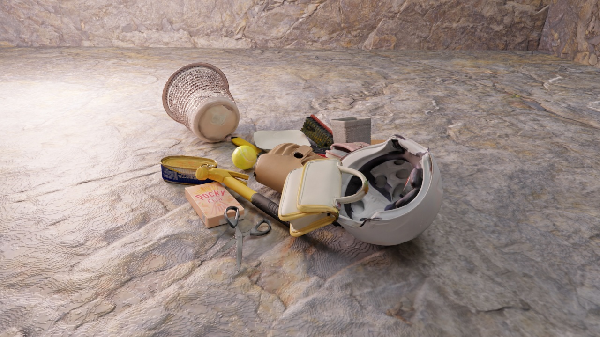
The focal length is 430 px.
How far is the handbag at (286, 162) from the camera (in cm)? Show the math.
Edges: (259, 183), (306, 145)
True size ≈ 14.4 cm
Size in pixels = √((306 - 259)² + (183 - 145)²) = 60 px
Distance = focal length × true size / size in pixels = 430 × 14.4 / 60 = 103.2 cm
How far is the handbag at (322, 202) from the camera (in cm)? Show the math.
Edges: (280, 219), (362, 173)
True size ≈ 18.3 cm
Size in pixels = √((362 - 280)² + (219 - 173)²) = 94 px
Distance = focal length × true size / size in pixels = 430 × 18.3 / 94 = 83.7 cm
